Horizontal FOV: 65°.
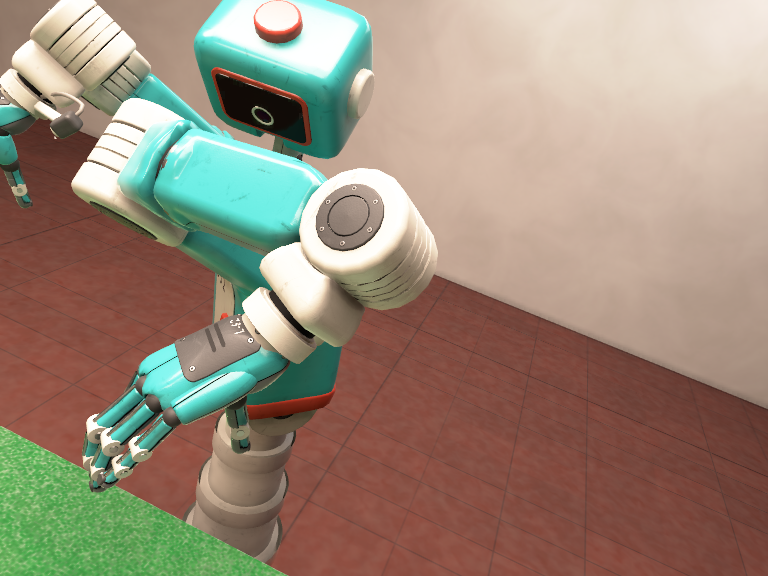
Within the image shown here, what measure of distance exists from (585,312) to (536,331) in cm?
32.4

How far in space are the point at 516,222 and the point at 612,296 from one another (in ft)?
2.151

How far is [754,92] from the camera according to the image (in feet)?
8.979

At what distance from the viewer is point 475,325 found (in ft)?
10.146

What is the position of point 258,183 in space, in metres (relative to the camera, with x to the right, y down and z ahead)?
(-0.067, -0.056, 0.321)

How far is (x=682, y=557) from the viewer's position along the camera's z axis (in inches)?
78.78

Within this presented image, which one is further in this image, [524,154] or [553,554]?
[524,154]

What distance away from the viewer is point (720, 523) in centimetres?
222.0

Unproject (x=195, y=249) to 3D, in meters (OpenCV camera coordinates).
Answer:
(-0.141, -0.029, 0.449)

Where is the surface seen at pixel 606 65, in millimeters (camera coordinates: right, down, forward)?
(1071, -1071, 2885)

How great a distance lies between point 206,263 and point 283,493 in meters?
0.542

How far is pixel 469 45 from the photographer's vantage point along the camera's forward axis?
3045mm

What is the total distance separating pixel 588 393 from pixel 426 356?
797 millimetres

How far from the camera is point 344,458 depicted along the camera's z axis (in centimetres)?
196.1

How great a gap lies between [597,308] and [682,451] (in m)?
0.935

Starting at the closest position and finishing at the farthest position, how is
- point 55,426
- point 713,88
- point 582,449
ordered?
point 55,426 < point 582,449 < point 713,88

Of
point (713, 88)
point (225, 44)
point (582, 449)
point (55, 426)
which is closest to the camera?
point (225, 44)

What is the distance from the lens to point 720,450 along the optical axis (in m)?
2.683

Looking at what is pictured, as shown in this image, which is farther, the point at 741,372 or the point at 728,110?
the point at 741,372

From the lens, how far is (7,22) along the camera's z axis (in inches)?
151.79

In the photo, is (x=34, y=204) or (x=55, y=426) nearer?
(x=55, y=426)

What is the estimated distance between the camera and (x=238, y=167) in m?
0.331

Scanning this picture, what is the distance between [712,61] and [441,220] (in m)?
1.501
